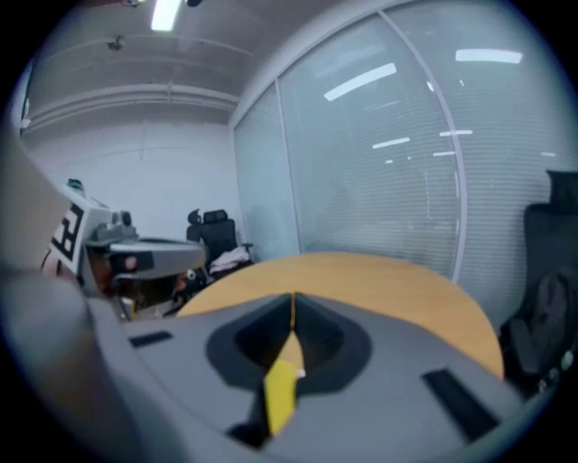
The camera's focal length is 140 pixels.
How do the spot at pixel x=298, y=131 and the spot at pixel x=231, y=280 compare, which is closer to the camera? The spot at pixel x=231, y=280.
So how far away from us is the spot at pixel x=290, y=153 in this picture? 106.2cm.
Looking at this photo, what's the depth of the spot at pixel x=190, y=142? 154.9cm.
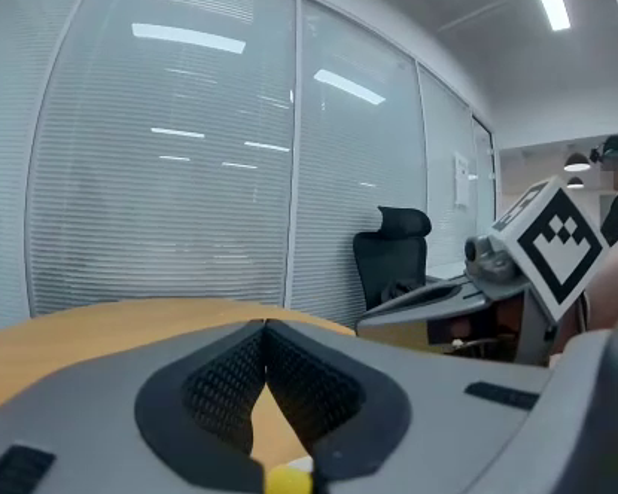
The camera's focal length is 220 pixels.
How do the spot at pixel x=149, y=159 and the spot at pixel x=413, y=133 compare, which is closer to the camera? The spot at pixel x=149, y=159.
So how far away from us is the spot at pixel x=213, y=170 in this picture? 77.4cm.
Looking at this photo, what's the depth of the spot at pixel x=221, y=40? 68.2cm.
